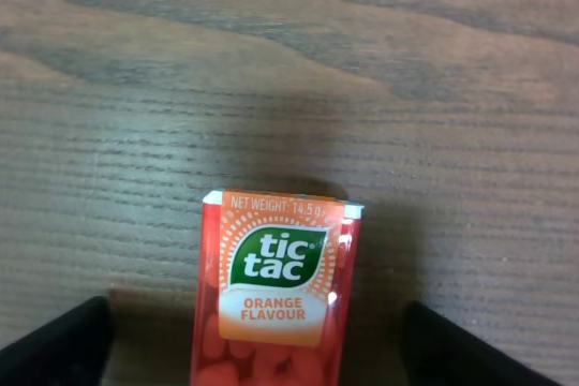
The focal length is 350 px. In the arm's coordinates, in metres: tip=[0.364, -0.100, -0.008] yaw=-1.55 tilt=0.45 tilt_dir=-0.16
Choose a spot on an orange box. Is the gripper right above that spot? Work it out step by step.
Orange box: at (278, 290)
Where the gripper would land: (249, 322)
Offset right in the picture ≈ 0.006 m
Offset up in the picture ≈ 0.013 m
Picture right, in the arm's axes = (cos(yaw), sin(yaw)) = (cos(-1.55), sin(-1.55)) = (0.021, -1.000)
Picture up, in the arm's axes = (-sin(yaw), cos(yaw)) = (1.000, 0.021)
Move = offset right * picture right + offset up * picture up = 0.006 * (0.021, -1.000) + 0.013 * (1.000, 0.021) = (0.013, -0.006) m
Goal = tip + move = (0.364, -0.100) + (0.013, -0.006) = (0.377, -0.106) m
Distance to move = sqrt(0.013^2 + (-0.006)^2) = 0.014 m
Lined up (within 0.02 m)? 0.014 < 0.02, so yes
